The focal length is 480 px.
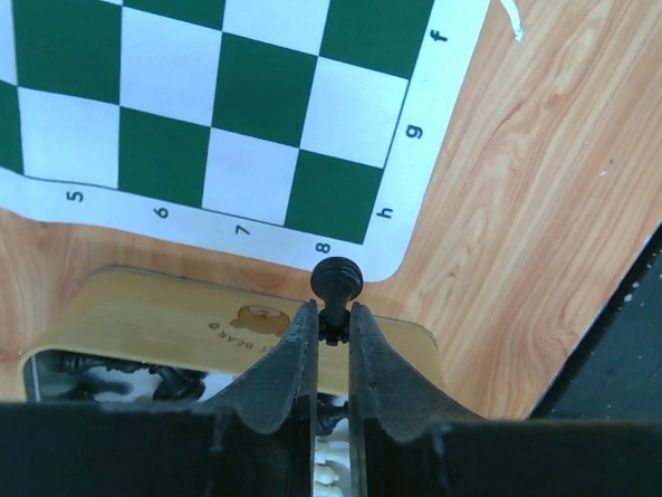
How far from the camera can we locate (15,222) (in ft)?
0.730

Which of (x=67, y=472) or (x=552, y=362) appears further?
(x=552, y=362)

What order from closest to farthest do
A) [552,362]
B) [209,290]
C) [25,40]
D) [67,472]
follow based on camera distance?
1. [67,472]
2. [25,40]
3. [209,290]
4. [552,362]

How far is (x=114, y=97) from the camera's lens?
0.638 ft

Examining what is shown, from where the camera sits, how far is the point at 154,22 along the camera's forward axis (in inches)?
7.15

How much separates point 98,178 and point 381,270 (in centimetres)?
13.2

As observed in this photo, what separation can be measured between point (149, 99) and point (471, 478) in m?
0.197

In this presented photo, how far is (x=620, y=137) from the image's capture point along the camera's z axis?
0.650 ft

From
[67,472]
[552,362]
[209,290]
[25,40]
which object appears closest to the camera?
[67,472]

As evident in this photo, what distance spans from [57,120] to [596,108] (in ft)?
0.716

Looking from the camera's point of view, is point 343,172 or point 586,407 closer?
point 343,172

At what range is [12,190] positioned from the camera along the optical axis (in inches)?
8.30

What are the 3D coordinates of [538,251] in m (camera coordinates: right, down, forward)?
(0.097, 0.002, 0.224)

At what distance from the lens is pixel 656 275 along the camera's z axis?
0.228 metres

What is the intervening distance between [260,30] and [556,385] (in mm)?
234

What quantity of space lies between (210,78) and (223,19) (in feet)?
0.073

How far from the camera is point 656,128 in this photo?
19.6 cm

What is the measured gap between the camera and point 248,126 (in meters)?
0.199

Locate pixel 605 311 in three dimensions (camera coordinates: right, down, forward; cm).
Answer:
(13.9, 3.2, 24.0)

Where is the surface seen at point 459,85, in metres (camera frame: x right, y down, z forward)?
(0.050, -0.064, 0.189)

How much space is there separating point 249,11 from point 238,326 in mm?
126

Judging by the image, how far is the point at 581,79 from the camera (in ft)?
0.616

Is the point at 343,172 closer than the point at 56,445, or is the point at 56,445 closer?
the point at 56,445
